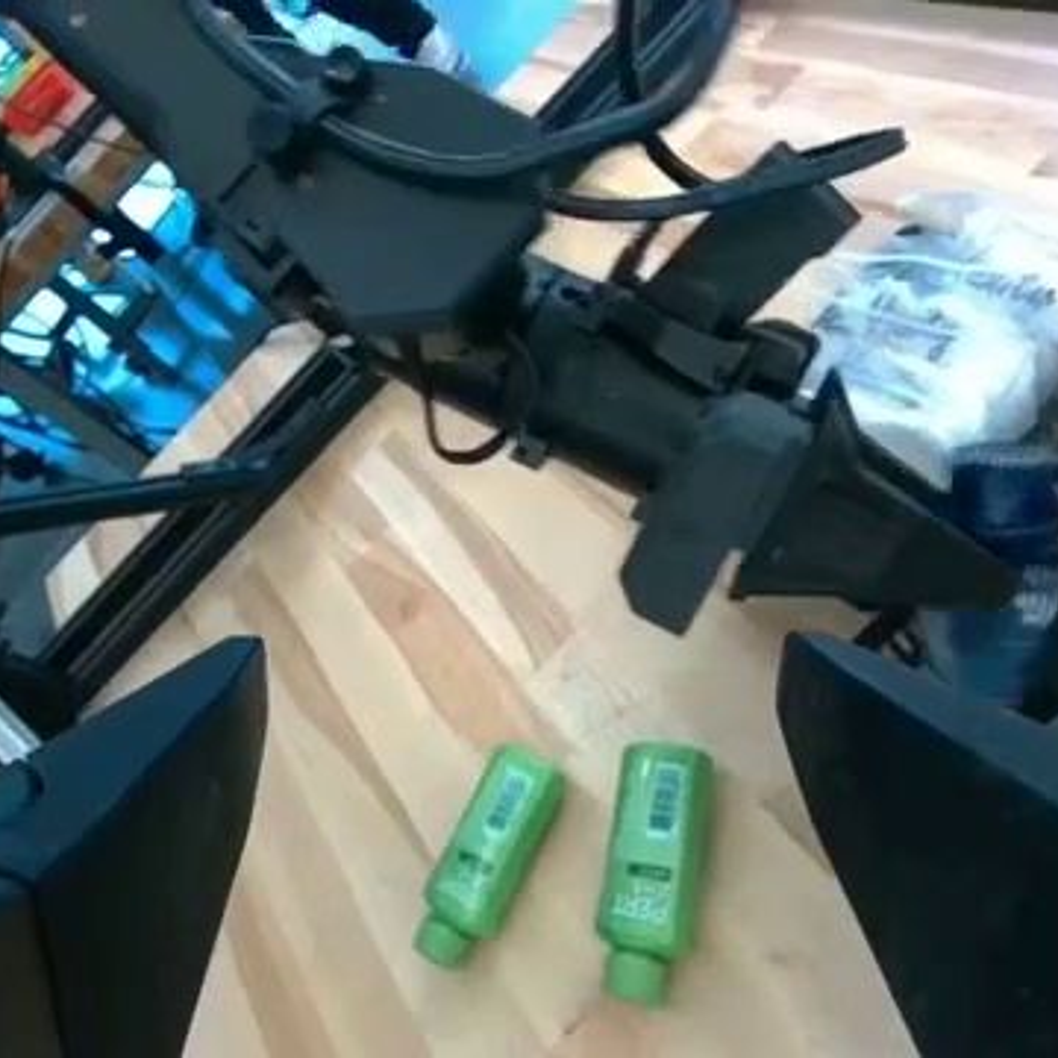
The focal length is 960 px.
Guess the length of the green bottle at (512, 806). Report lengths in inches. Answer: 3.9
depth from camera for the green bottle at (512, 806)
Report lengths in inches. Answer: 16.5
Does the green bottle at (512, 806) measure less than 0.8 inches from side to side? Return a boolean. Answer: False
